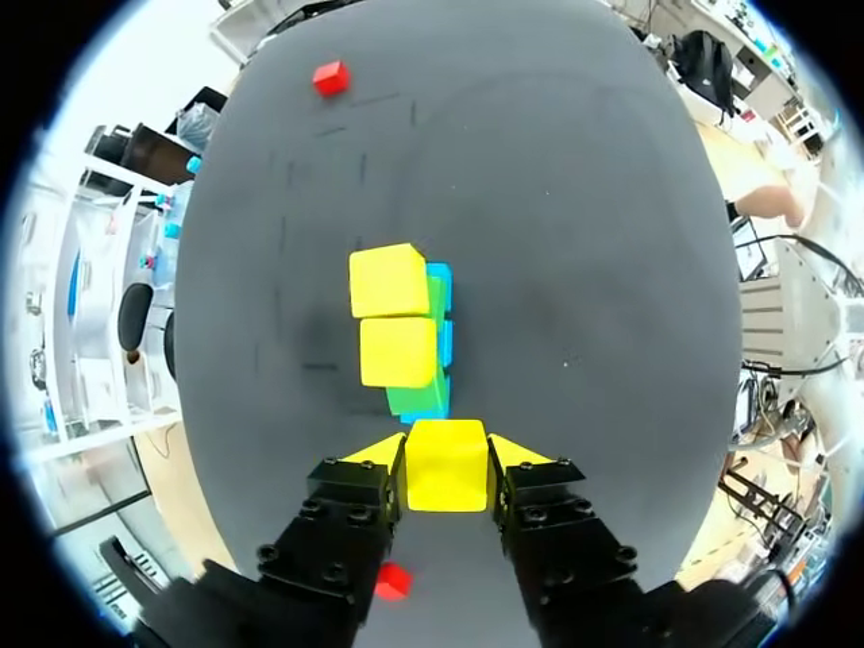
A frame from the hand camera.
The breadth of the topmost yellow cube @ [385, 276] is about 1.4in.
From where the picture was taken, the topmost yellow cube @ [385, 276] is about 4.9in away.
